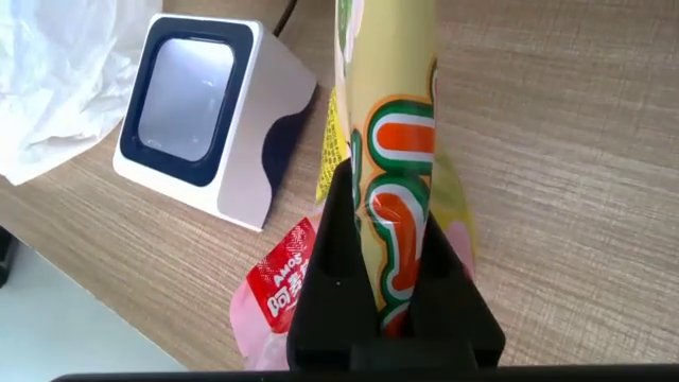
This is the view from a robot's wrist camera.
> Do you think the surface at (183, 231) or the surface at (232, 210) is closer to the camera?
When the surface at (183, 231) and the surface at (232, 210) are compared by distance to the camera, the closer is the surface at (232, 210).
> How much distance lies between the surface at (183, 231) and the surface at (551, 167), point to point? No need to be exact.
Straight-line distance, the surface at (183, 231) to the surface at (551, 167): 20 cm.
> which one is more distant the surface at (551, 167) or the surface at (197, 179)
Of the surface at (551, 167) and the surface at (197, 179), the camera is farther from the surface at (197, 179).
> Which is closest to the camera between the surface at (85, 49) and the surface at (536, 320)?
The surface at (85, 49) and the surface at (536, 320) differ in depth, and the closer of them is the surface at (536, 320).
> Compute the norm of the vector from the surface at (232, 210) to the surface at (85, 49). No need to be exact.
A straight line from the surface at (232, 210) to the surface at (85, 49) would be 19 cm long.
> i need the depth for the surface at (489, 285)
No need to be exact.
The z-distance from the camera to the surface at (489, 285) is 15 cm.
